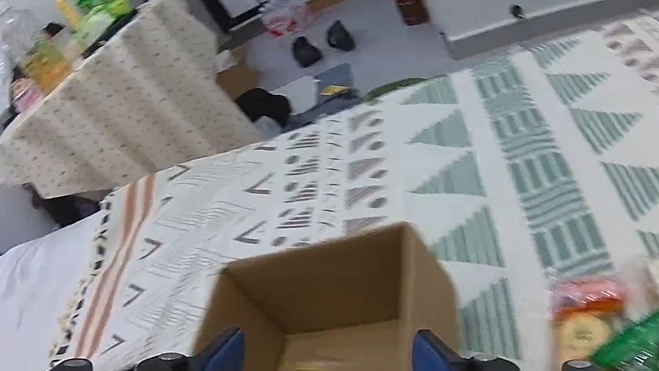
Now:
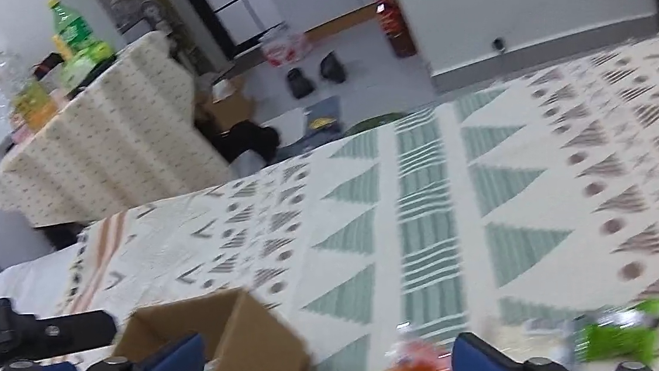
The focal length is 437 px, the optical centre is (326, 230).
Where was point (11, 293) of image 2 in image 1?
[19, 274]
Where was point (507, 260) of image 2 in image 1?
[633, 196]
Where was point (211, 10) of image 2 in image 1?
out of view
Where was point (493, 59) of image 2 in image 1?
[511, 26]
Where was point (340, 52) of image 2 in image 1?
[346, 21]
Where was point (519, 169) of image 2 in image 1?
[615, 113]
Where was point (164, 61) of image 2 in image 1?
[186, 18]
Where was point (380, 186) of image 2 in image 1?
[470, 130]
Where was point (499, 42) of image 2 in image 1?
[517, 9]
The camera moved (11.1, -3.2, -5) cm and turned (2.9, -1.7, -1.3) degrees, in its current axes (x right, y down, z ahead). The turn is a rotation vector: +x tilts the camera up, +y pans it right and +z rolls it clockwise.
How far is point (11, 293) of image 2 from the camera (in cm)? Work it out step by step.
Same point in image 1: (19, 274)
Lens distortion: too large to triangulate
Depth ≈ 90.1 cm
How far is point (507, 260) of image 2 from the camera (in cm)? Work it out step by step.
Same point in image 1: (633, 196)
Lens distortion: too large to triangulate
Depth ≈ 33.6 cm
